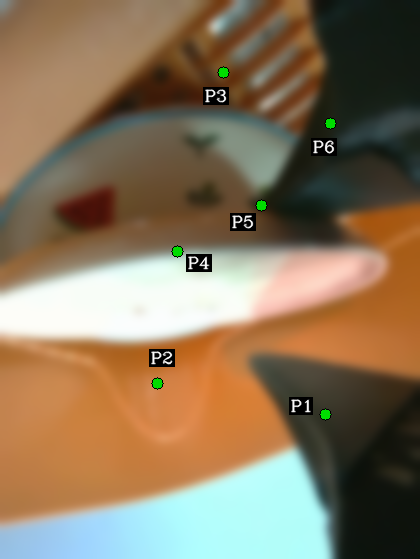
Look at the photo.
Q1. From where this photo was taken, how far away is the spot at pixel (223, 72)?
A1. 17.1 cm

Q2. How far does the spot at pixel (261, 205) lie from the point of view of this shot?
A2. 12.3 cm

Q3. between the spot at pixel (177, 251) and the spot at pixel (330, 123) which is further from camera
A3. The spot at pixel (177, 251)

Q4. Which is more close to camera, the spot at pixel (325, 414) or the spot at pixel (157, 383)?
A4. The spot at pixel (325, 414)

